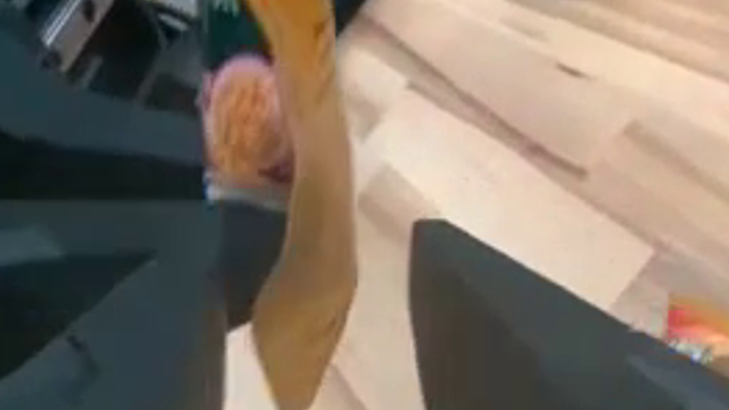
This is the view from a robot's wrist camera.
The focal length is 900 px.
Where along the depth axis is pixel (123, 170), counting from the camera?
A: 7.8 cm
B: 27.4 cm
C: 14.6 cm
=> C
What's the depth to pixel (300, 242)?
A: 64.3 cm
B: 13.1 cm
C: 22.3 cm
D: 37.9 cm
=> B
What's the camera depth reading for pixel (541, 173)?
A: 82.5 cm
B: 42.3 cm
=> B
